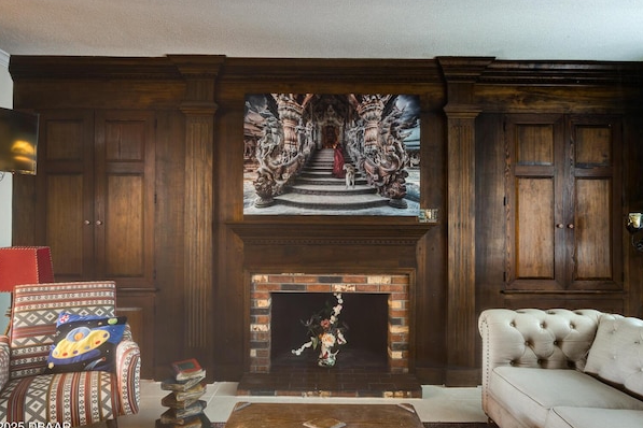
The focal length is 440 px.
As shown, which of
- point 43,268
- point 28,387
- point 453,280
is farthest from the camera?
point 453,280

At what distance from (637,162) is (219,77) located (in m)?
3.54

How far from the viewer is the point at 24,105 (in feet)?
12.0

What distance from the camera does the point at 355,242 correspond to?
3577 mm

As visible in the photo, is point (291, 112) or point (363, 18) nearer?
point (363, 18)

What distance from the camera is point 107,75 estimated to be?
3655 millimetres

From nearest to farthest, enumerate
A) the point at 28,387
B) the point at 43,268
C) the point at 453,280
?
1. the point at 28,387
2. the point at 43,268
3. the point at 453,280

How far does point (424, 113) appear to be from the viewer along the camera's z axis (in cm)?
366

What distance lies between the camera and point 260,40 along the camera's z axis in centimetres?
325

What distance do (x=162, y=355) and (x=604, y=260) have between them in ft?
12.3

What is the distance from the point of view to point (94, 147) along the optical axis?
3650 millimetres

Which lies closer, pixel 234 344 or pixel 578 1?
pixel 578 1

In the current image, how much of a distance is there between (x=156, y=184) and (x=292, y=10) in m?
1.79

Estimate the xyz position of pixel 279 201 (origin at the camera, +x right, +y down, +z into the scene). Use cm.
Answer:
(-34, -10, 361)

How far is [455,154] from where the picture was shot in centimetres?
355

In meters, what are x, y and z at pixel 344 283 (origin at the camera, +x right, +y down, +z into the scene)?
(0.19, 0.57, 3.59)

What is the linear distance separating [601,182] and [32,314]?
426 cm

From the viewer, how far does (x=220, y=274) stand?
3657 millimetres

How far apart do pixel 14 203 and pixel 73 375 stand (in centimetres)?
198

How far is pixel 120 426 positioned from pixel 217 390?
0.78m

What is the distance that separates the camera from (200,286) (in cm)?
356

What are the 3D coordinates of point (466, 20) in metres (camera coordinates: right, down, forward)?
(0.97, -1.28, 2.91)

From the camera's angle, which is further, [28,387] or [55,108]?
[55,108]
